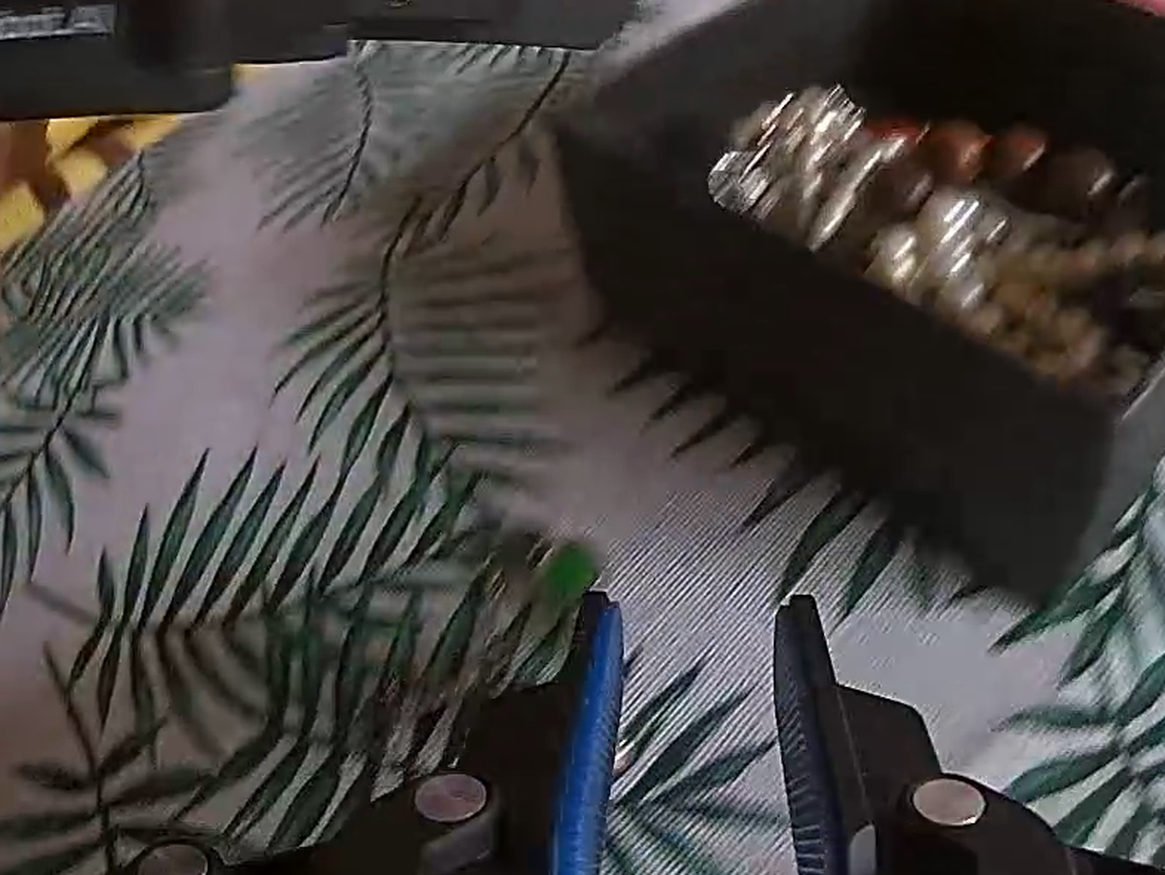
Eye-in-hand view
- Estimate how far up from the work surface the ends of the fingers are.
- About 24 millimeters.
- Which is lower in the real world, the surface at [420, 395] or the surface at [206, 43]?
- The surface at [420, 395].
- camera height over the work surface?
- About 144 millimeters.
